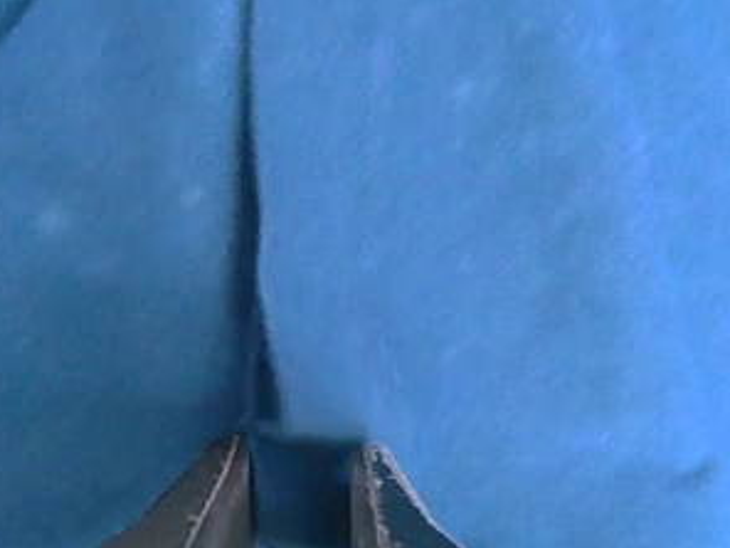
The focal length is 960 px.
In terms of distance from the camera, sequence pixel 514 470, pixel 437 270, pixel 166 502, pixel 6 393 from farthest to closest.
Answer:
pixel 514 470 → pixel 437 270 → pixel 6 393 → pixel 166 502

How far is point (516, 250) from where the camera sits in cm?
16.7

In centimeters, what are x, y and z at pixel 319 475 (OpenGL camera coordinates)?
(-0.8, -3.3, -15.7)

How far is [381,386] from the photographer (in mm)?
161

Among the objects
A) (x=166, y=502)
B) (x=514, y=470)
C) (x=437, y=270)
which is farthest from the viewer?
(x=514, y=470)

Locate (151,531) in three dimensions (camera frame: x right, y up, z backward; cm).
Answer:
(-2.3, -2.8, -10.2)

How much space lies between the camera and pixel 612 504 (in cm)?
19.6

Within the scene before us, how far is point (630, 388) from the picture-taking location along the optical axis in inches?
7.40

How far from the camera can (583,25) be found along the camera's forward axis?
16.0cm

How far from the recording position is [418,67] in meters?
0.15

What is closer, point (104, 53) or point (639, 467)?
point (104, 53)

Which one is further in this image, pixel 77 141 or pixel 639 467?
pixel 639 467

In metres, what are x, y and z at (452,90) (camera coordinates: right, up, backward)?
(0.014, 0.029, -0.153)

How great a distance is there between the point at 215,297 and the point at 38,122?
3.6 centimetres

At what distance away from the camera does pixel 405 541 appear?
0.10 m

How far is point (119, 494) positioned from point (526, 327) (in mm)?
76

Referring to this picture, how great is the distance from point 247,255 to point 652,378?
0.293 ft

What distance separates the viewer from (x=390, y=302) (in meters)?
0.16

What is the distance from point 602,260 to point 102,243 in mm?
90

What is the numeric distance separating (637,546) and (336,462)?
81 millimetres

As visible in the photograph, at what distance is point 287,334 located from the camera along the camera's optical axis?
151mm

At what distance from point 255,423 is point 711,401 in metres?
0.10
